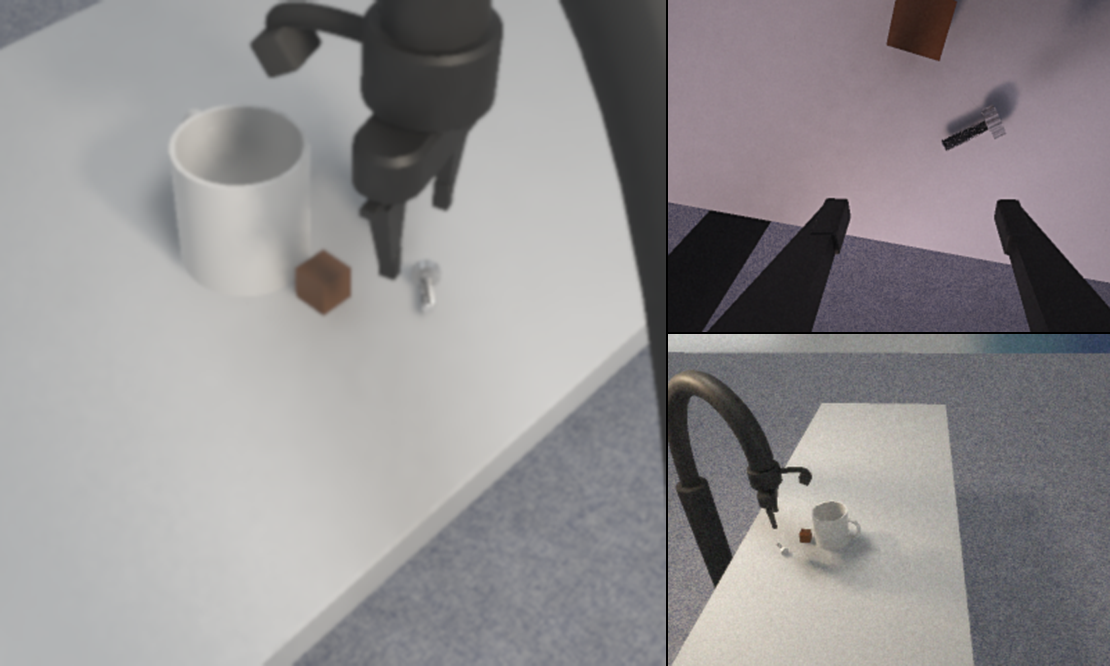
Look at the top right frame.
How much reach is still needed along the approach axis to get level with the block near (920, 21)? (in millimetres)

51

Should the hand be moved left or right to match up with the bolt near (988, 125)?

right

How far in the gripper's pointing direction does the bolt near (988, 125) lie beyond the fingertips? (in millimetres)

59

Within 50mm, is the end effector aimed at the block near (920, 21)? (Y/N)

N.

